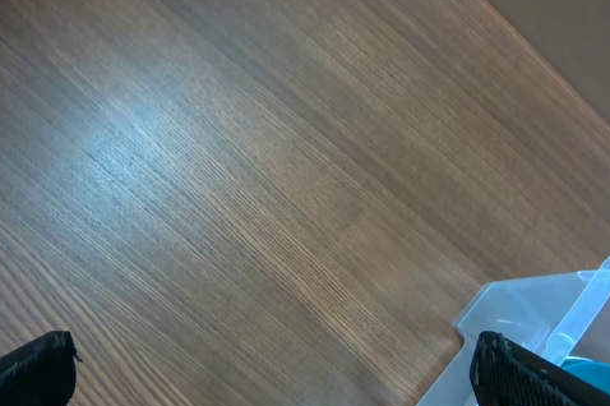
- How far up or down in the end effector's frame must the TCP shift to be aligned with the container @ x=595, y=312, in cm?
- Go 10.0 cm down.
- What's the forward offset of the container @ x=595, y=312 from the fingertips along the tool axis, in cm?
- 13.1 cm.
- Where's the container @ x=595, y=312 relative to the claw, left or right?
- I'd say right.
